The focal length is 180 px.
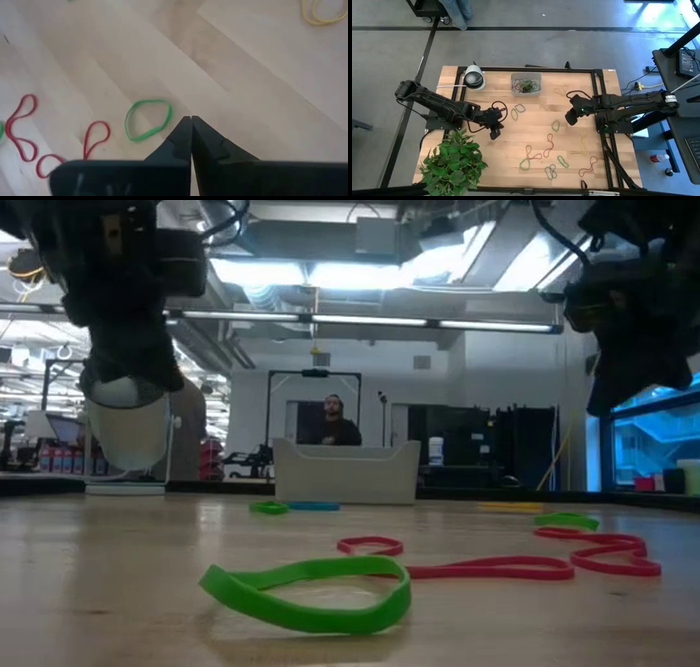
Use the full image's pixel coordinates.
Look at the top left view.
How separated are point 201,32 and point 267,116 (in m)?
0.124

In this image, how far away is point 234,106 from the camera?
0.197 meters

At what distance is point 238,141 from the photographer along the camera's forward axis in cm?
19.2

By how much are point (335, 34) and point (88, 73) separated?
30.2 cm

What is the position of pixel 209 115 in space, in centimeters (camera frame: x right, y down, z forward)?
(4.2, 2.1, 20.3)

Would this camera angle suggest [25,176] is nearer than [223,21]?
No

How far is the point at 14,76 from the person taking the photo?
0.986 ft

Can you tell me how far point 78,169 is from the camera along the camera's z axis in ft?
0.110

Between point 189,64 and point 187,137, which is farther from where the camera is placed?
point 189,64

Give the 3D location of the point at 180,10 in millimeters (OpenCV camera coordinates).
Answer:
(10, -113, 229)

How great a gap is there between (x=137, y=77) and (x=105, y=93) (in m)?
0.052

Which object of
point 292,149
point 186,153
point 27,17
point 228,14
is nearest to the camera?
point 186,153

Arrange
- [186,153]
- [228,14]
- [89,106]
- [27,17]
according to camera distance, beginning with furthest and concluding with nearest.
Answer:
[27,17] → [89,106] → [228,14] → [186,153]

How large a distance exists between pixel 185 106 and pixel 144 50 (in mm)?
94

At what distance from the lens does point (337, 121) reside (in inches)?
6.67

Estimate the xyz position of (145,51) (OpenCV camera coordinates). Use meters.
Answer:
(-0.036, -0.061, 0.236)

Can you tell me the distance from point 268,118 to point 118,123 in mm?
181

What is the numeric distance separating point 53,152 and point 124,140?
0.120 metres

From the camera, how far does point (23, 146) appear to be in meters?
0.275

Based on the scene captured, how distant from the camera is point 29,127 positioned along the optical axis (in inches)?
10.88

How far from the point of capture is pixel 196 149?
86 mm

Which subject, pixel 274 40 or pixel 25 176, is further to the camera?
pixel 25 176

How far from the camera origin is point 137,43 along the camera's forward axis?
0.241 m
